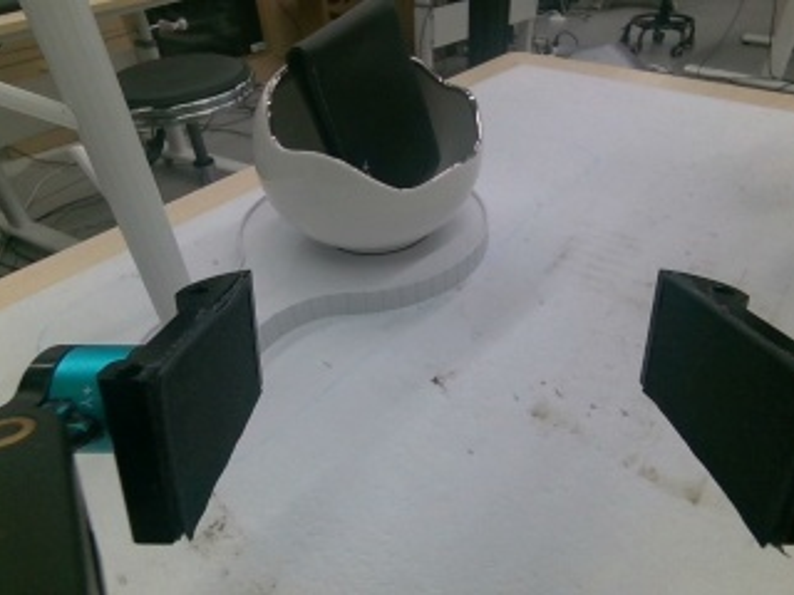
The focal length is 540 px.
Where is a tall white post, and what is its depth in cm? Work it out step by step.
Location: (135, 207)
Endpoints: (93, 161), (138, 141)
Size in pixels = sqrt((138 - 93)^2 + (161 - 141)^2) = 49 px
Actual size: about 1.8 cm
Distance from the camera = focal length * actual size / size in pixels = 540 * 1.8 / 49 = 19.8 cm
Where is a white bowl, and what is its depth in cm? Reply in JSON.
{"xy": [363, 216], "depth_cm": 28.7}
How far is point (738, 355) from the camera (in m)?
0.077
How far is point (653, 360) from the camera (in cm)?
10.0
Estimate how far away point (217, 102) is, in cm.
105.4
